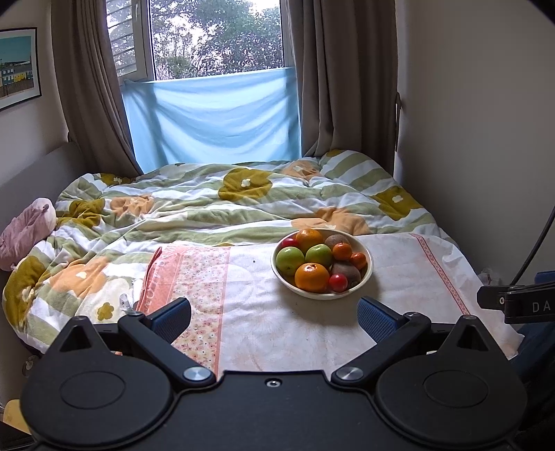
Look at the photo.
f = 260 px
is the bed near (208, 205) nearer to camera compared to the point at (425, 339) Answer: No
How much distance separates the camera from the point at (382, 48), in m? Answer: Roughly 1.126 meters
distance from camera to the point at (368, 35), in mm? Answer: Roughly 1064 millimeters
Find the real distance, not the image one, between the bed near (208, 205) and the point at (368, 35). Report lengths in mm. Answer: Roughly 1325 millimeters
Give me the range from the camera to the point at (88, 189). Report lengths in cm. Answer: Roughly 116.8 centimeters
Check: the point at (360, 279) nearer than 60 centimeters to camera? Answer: Yes
